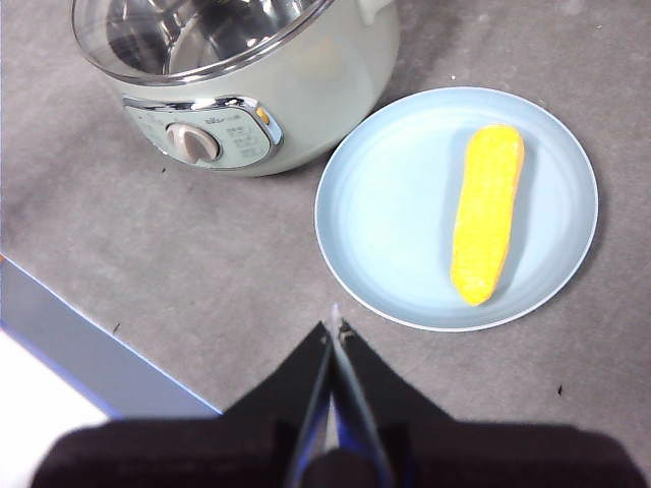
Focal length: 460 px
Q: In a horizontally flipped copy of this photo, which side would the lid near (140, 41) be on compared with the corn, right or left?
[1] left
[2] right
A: 2
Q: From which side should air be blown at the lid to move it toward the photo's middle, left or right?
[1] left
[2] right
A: 1
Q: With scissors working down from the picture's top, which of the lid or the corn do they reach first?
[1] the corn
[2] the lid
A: 2
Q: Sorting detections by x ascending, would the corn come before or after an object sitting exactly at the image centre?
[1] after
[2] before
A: 1
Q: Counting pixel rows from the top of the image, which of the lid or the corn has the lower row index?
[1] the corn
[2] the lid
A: 2
